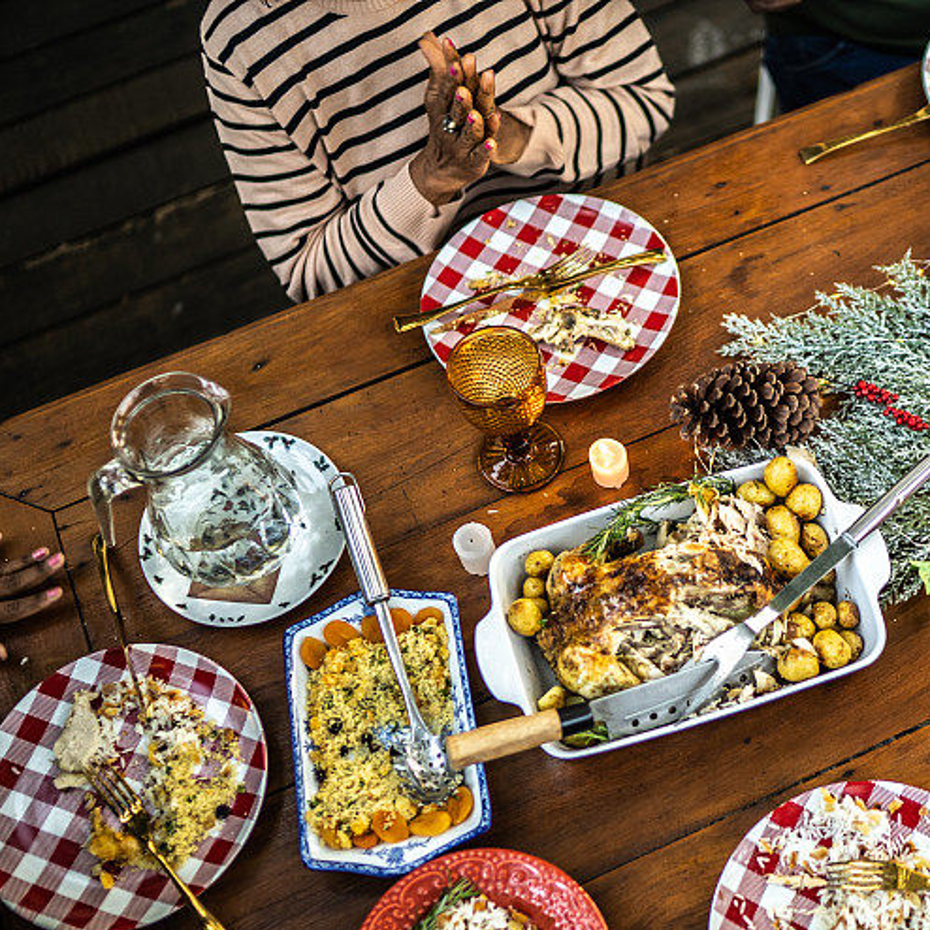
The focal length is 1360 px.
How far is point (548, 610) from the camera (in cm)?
111.2
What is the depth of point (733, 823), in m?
1.096
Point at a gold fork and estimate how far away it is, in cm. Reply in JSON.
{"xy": [925, 881], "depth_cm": 103.2}
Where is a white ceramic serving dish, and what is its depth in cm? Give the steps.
Pixel: (531, 669)
Edge pixels: (475, 639), (889, 567)
Size in pixels = √((889 - 475)² + (639 - 567)²) = 420 px
Physical size ≈ 34.3 cm
Depth = focal length × physical size / size in pixels = 1360 × 34.3 / 420 = 111.1 cm
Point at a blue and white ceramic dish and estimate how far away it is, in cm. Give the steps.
Pixel: (307, 770)
Edge pixels: (360, 593), (383, 872)
Size in pixels = √((383 - 360)² + (872 - 593)²) = 280 px
Physical size ≈ 21.7 cm
Depth = focal length × physical size / size in pixels = 1360 × 21.7 / 280 = 105.4 cm
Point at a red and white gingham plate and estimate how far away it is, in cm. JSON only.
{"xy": [61, 819], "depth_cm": 111.4}
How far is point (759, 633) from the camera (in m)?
1.069
